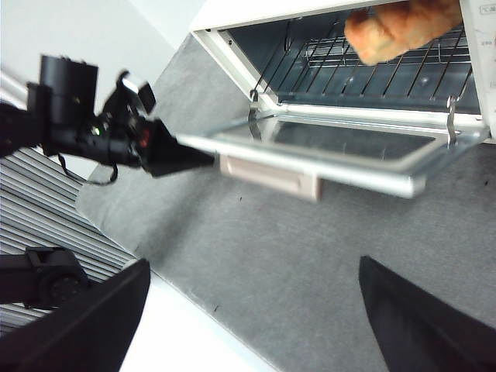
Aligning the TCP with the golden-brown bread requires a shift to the right.
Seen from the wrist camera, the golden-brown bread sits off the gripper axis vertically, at 8.9 cm up.
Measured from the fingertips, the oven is 33.7 cm away.
